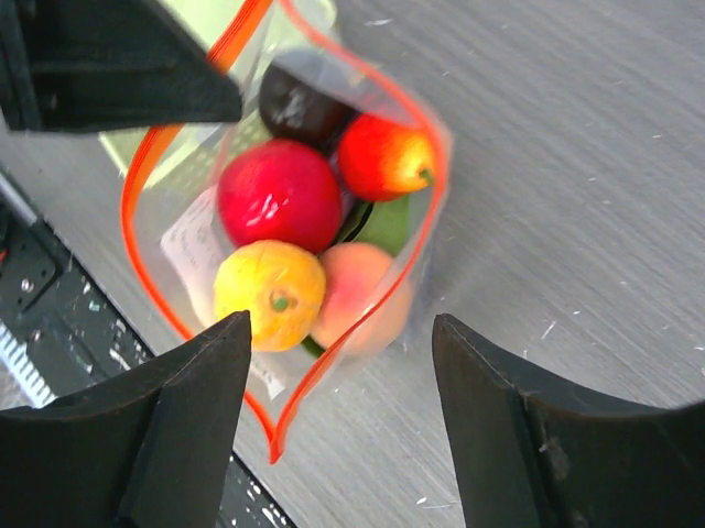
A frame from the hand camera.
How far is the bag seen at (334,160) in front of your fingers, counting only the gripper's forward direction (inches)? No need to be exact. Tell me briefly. 6 in or so.
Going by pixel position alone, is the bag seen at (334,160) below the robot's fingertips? No.
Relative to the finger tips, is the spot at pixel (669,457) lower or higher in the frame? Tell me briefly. The spot at pixel (669,457) is lower in the frame.
